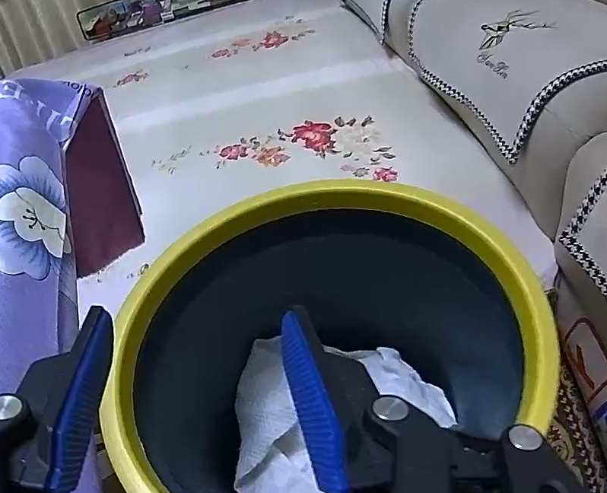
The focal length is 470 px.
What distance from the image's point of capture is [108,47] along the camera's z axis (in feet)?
6.580

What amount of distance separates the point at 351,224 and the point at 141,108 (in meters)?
1.345

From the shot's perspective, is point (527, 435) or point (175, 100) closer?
point (527, 435)

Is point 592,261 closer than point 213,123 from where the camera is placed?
Yes

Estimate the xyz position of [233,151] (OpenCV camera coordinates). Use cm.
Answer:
(-17.9, -24.6, 118.0)

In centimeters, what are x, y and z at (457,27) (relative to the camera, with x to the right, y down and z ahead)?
(38.0, -48.3, 95.9)

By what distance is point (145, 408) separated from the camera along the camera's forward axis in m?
0.237

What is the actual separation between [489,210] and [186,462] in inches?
31.85

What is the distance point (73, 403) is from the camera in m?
0.076

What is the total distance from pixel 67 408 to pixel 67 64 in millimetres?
2416

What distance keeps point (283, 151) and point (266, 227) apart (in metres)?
0.875

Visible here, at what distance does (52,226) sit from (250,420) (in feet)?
0.672

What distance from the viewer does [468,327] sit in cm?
27.5

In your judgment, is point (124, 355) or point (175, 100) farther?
point (175, 100)

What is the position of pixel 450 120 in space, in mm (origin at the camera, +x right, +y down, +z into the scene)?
(390, -309, 1137)

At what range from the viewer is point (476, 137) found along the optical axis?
3.522 ft

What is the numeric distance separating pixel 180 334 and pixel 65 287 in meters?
0.077

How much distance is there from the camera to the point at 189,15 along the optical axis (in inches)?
81.20

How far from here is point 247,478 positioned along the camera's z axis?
0.322 meters

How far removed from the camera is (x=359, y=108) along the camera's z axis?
1232mm

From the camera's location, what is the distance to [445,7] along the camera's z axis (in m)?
1.017

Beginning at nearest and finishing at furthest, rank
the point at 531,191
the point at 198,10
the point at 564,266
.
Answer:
the point at 564,266 < the point at 531,191 < the point at 198,10

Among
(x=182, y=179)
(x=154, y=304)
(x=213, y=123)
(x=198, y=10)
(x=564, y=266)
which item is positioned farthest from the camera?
(x=198, y=10)
